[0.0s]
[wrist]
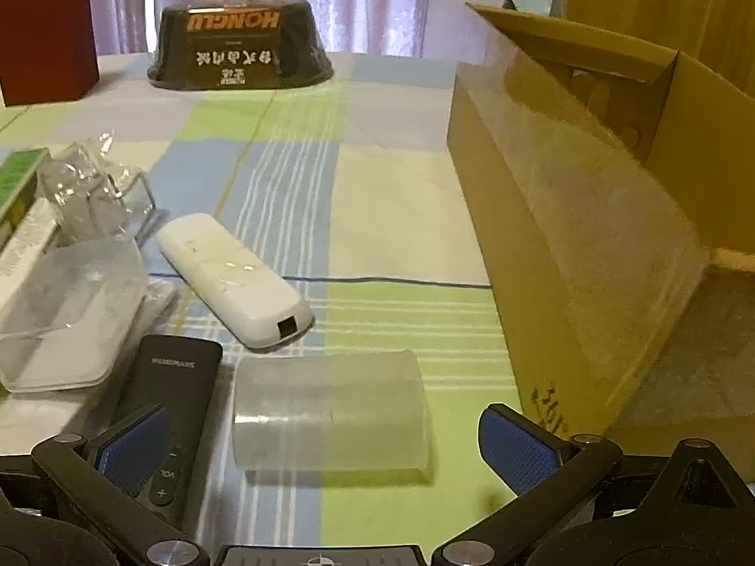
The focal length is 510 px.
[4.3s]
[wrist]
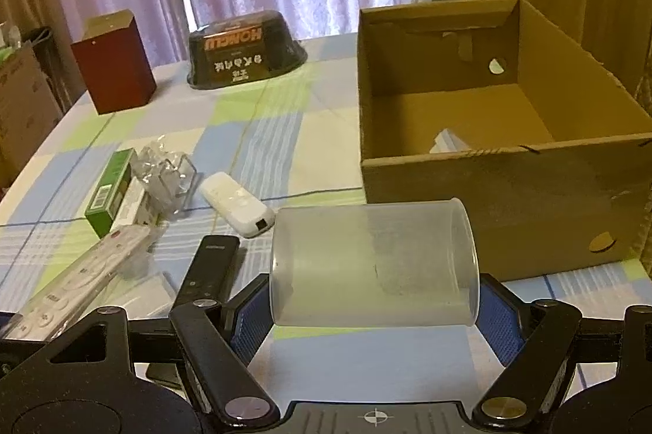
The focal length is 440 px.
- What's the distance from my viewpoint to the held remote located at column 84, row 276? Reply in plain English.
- The depth of the held remote located at column 84, row 276 is 18 centimetres.
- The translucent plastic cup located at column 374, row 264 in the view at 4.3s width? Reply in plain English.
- From the image, the width of the translucent plastic cup located at column 374, row 264 in the view at 4.3s is estimated at 4 centimetres.
